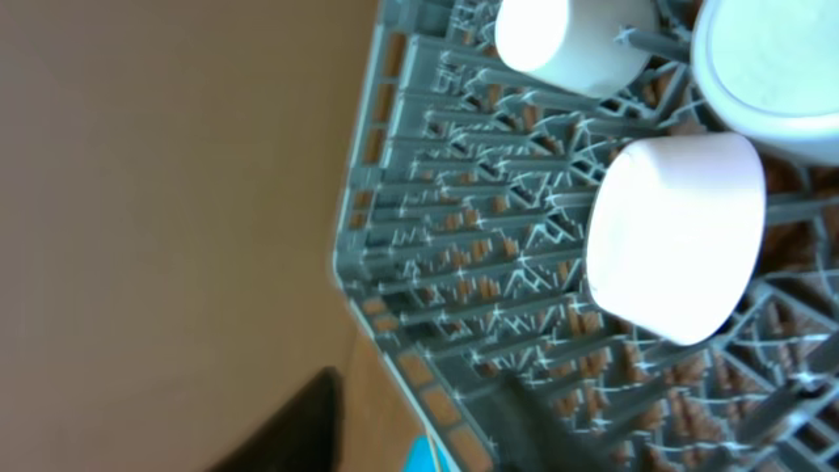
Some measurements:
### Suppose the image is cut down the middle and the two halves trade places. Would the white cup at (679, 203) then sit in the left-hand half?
yes

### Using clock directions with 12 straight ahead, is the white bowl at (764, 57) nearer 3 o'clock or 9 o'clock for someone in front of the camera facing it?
9 o'clock

